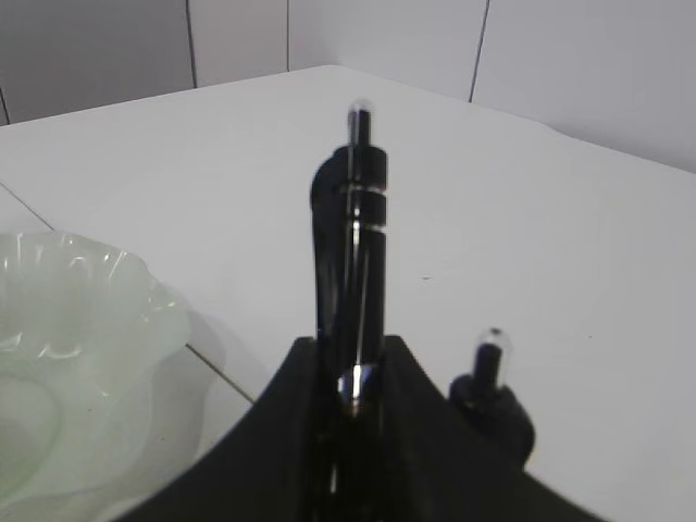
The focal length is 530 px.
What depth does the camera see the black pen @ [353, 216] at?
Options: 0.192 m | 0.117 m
0.117 m
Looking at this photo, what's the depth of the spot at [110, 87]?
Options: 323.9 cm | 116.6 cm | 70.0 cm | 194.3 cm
116.6 cm
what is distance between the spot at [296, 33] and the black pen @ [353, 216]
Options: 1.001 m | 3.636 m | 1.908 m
1.001 m
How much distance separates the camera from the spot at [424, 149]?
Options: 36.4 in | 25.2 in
25.2 in
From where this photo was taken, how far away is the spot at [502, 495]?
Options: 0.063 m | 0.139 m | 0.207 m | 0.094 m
0.063 m
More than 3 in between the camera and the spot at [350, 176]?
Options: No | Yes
Yes
